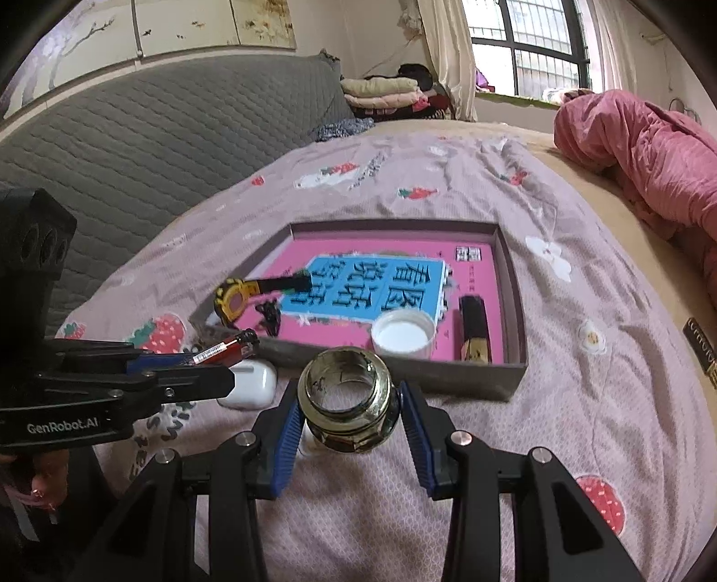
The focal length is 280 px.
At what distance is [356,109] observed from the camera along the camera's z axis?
1.636 m

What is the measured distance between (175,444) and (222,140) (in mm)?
956

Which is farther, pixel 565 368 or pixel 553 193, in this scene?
pixel 553 193

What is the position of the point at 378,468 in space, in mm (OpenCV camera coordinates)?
(13, 115, 155)

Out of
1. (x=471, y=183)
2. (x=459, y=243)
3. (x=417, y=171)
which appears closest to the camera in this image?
(x=459, y=243)

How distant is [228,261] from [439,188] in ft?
1.305

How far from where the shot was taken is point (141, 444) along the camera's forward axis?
170 millimetres

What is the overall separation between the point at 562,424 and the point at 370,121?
1698mm

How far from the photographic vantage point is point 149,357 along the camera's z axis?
0.125 m

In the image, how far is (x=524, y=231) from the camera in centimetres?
34.6

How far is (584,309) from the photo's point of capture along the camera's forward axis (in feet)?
0.669

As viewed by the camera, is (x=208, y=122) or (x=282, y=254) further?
(x=208, y=122)

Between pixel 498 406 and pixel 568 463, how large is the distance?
0.072 m

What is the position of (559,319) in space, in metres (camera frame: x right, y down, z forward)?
(0.196, 0.023, 0.218)

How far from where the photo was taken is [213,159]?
30.09 inches

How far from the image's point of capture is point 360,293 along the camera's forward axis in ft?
0.934

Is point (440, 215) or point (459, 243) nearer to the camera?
point (459, 243)

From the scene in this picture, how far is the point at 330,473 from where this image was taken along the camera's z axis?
156 millimetres

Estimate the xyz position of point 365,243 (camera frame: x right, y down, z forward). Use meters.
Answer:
(0.010, -0.064, 0.375)

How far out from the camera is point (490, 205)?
1.369 feet

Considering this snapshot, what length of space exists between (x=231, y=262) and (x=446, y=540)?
0.426 metres

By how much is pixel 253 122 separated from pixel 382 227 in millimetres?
910

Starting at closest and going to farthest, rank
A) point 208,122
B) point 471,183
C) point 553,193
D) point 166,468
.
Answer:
point 166,468
point 553,193
point 471,183
point 208,122
